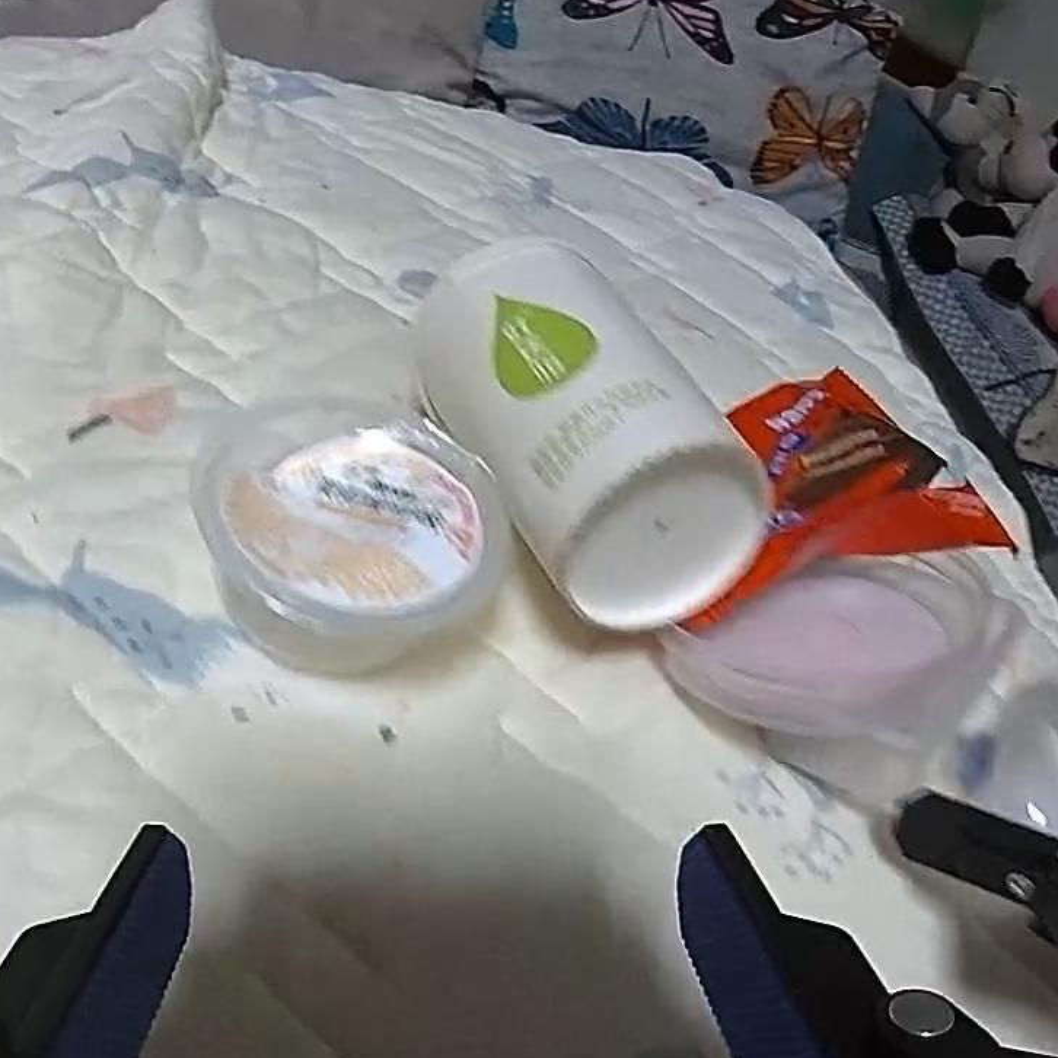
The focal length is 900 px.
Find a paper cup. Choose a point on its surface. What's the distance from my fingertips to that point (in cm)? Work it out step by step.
Where the fingertips would meet: at (425, 846), depth ≈ 13.1 cm
Paper cup: at (628, 484), depth ≈ 17.6 cm
Ahead = object depth - fingertip depth = 17.6 - 13.1 = 4.5 cm
Right of the fingertips ≈ 4.1 cm
Down from the fingertips ≈ -6.0 cm
Straight-line distance = √(ahead² + right² + down²) = √(4.5² + 4.1² + (-6.0)²) = 8.5 cm
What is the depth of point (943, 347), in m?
1.066
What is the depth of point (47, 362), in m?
0.231
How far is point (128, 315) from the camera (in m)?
0.253
